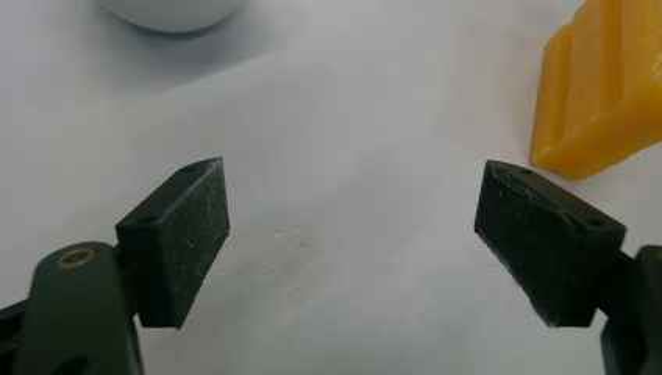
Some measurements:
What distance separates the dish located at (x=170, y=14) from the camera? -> Somewhere near 15.9cm.
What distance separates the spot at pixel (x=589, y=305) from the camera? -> Somewhere near 7.4cm.
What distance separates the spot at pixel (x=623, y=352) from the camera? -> Somewhere near 6.4cm.
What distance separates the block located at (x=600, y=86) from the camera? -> Somewhere near 15.3cm.
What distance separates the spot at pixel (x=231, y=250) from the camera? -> Somewhere near 14.7cm.
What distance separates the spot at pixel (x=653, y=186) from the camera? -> Somewhere near 19.1cm.
